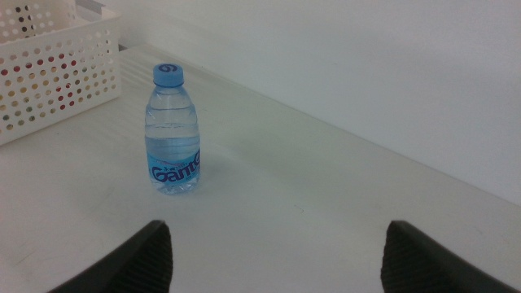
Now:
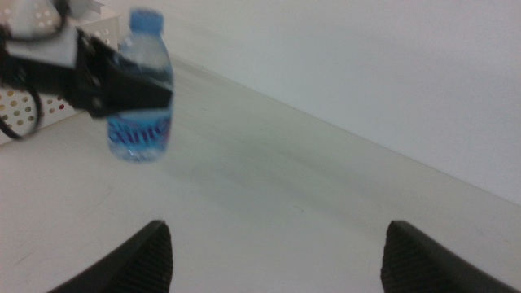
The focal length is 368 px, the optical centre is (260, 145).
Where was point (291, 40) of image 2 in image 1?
[291, 39]
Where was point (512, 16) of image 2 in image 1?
[517, 14]
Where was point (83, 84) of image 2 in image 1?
moved
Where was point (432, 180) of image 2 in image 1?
[435, 181]
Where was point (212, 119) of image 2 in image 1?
[212, 119]
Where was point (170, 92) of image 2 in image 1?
moved
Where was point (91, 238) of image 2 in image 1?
[86, 238]
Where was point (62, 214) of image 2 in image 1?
[56, 214]
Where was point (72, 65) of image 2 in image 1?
moved
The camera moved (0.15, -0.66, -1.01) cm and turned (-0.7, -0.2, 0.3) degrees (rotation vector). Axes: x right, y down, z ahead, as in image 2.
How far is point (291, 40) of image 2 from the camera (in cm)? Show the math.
Same point in image 1: (291, 39)
Lens distortion: small
Without the rotation = (291, 39) rotated by (0.7, 0.2, -0.3) degrees = (292, 34)
Shift in y = 34 - 40 = -6 px, too small to triangulate
Depth ≈ 63.9 cm
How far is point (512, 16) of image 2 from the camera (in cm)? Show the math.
Same point in image 1: (517, 14)
Lens distortion: small
Without the rotation = (517, 14) rotated by (0.7, 0.2, -0.3) degrees = (519, 7)
Shift in y = 7 - 16 = -9 px, too small to triangulate
Depth ≈ 43.9 cm
